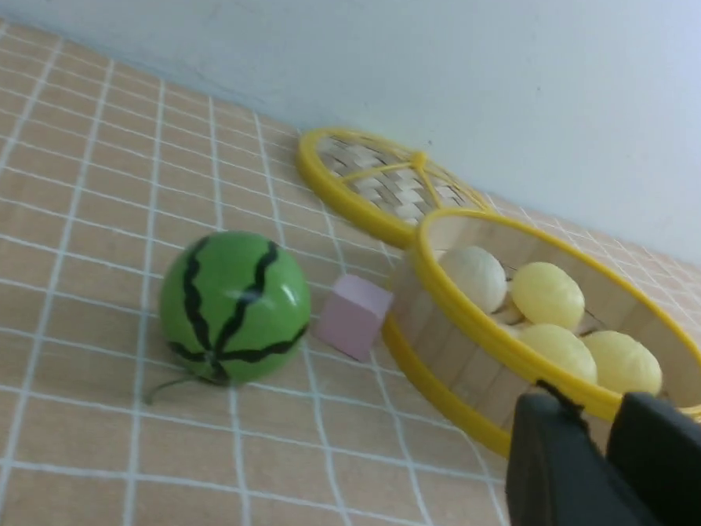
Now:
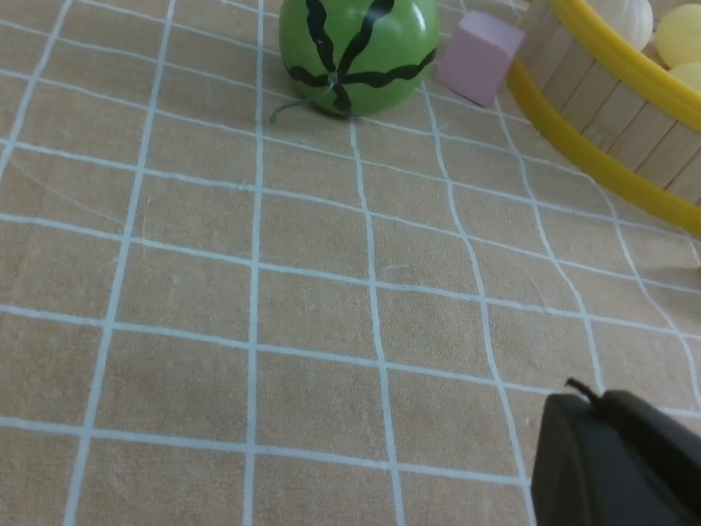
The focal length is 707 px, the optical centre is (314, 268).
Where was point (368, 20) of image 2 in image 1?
[241, 301]
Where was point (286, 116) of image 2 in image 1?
[165, 390]
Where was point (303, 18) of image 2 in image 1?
[181, 301]
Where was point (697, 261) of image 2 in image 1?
hidden
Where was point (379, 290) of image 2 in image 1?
out of view
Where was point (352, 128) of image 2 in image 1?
[232, 394]
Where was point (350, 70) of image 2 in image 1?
[226, 348]
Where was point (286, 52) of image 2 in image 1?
[168, 328]
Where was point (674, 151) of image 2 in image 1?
hidden
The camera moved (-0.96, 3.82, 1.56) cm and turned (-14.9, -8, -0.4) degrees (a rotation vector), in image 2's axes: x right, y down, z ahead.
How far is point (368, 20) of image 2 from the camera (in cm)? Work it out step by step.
In image 1: (241, 301)
Lens distortion: small
Without the rotation = (241, 301) rotated by (14.9, 8, 0.4) degrees = (340, 115)
Shift in y = 115 - 20 = 95 px
Pixels from centre = 115 - 268 = -153 px
Depth = (focal length * move down - pixels from centre * move ahead) / shift = (707 * 3.82 - (-153) * 1.56) / 95 = (2700.74 - (-238.68)) / 95 = 2939.42 / 95 = 30.9 cm
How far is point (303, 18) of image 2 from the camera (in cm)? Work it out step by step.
In image 1: (181, 301)
Lens distortion: small
Without the rotation = (181, 301) rotated by (14.9, 8, 0.4) degrees = (280, 115)
Shift in y = 115 - 18 = 97 px
Pixels from centre = 115 - 268 = -153 px
Depth = (focal length * move down - pixels from centre * move ahead) / shift = (707 * 3.82 - (-153) * 1.56) / 97 = (2700.74 - (-238.68)) / 97 = 2939.42 / 97 = 30.3 cm
